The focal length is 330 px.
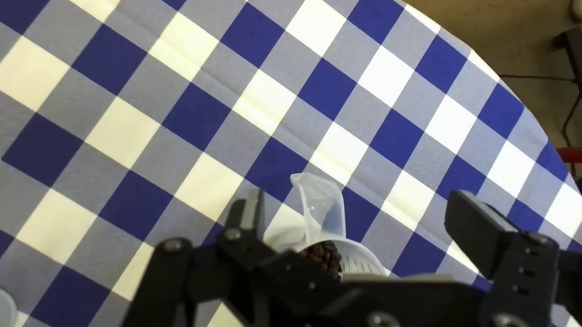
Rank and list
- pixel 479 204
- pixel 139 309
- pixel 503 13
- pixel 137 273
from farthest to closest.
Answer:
pixel 503 13 > pixel 137 273 > pixel 479 204 > pixel 139 309

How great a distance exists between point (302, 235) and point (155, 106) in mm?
168

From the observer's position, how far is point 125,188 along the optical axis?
0.277 m

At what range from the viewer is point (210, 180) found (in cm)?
28.9

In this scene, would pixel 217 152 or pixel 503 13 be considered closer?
pixel 217 152

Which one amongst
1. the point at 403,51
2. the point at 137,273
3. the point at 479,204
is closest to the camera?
the point at 479,204

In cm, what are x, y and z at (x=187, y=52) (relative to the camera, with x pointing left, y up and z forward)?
(8.9, 9.7, 29.0)

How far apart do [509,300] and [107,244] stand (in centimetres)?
28.1

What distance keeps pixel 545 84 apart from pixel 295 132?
4.534 ft

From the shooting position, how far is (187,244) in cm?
10.9

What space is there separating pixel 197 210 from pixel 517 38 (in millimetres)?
1422

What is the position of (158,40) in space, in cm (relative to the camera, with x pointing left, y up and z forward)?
(11.3, 10.5, 28.6)

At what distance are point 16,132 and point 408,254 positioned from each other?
0.349 metres

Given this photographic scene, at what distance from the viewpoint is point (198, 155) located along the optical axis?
11.33 inches

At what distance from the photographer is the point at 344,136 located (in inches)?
12.22

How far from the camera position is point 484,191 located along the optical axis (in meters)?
0.332

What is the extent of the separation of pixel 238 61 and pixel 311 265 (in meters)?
0.242

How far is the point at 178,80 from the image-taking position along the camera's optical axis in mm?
287

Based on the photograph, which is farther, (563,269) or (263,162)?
(263,162)

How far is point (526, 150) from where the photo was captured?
1.125ft

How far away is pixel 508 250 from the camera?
10.3cm

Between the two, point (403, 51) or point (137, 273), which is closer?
point (137, 273)

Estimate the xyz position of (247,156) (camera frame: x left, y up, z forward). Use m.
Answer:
(0.038, 0.006, 0.295)
